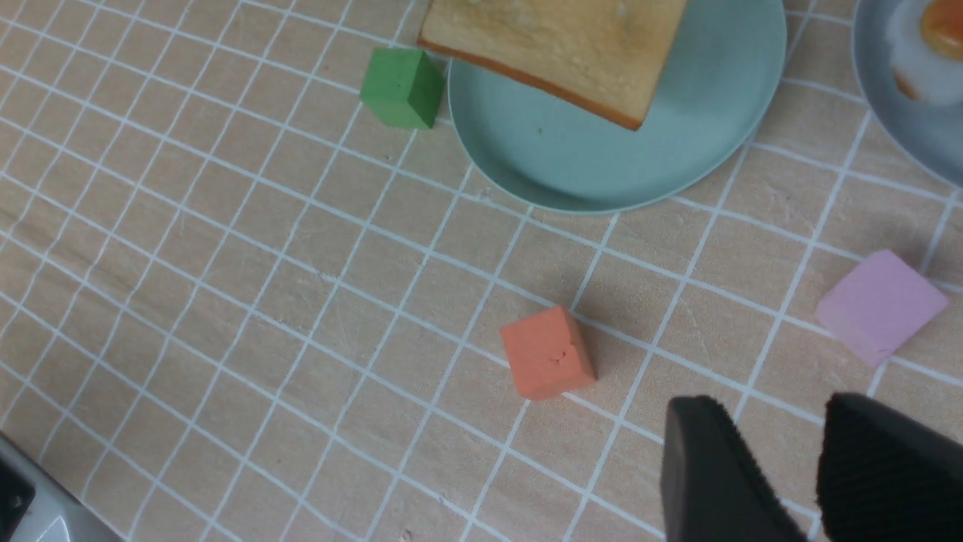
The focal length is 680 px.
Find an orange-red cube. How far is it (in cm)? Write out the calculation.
Pixel: (550, 362)
Opposite edges: (533, 315), (560, 394)
Size in the image = sqrt((560 - 533)^2 + (394 - 315)^2) = 83 px
True size: about 4.1 cm
Distance = focal length * true size / size in the image = 680 * 4.1 / 83 = 33.6 cm
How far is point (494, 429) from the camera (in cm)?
36.3
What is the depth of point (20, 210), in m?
0.537
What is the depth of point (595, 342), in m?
0.357
